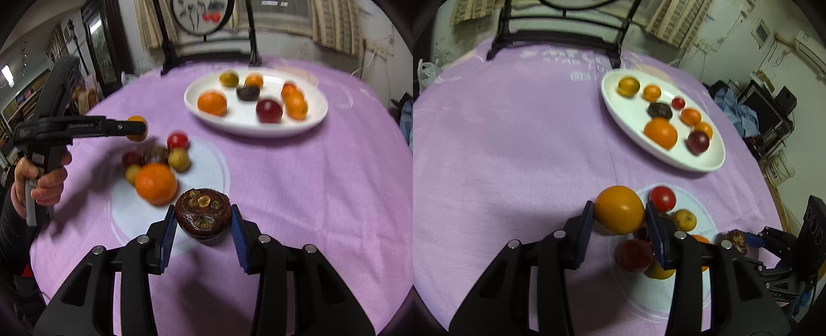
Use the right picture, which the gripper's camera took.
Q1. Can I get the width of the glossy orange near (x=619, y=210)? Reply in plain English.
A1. Probably around 0.036 m.

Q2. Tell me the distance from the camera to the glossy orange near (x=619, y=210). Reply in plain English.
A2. Close to 0.099 m.

